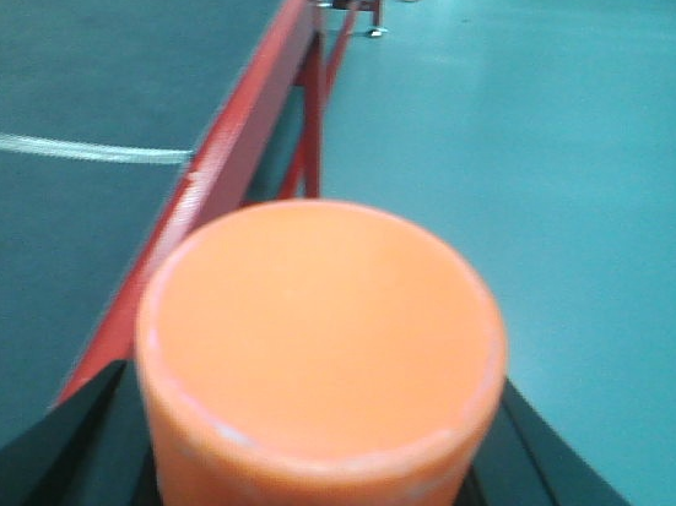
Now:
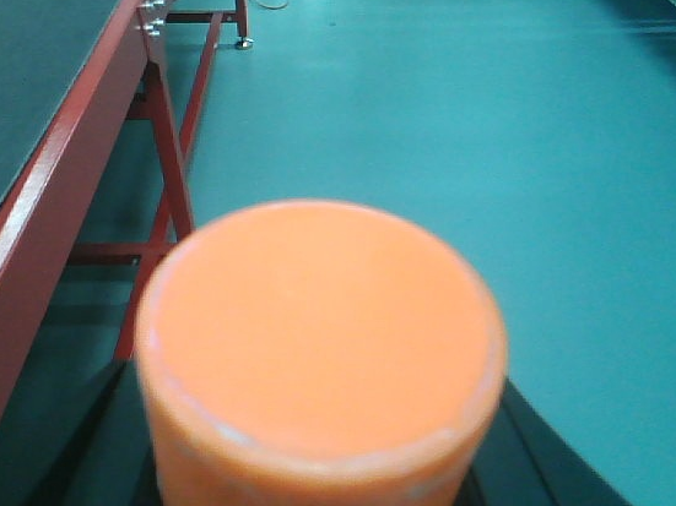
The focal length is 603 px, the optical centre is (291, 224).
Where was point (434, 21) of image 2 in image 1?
[571, 26]
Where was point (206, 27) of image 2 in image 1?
[344, 14]
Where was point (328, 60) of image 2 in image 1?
[455, 55]
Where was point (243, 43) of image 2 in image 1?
[374, 32]
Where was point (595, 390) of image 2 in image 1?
out of view
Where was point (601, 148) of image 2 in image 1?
out of view
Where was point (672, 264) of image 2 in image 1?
out of view
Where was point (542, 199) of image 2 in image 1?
[664, 209]
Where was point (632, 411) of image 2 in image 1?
out of view
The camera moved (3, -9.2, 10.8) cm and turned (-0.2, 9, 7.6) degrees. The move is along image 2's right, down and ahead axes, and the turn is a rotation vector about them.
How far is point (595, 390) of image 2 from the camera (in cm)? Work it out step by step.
Same point in image 1: out of view, so can't triangulate
Depth ≈ 130.0 cm
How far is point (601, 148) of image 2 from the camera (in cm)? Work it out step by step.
Same point in image 1: out of view, so can't triangulate
Depth ≈ 190.1 cm
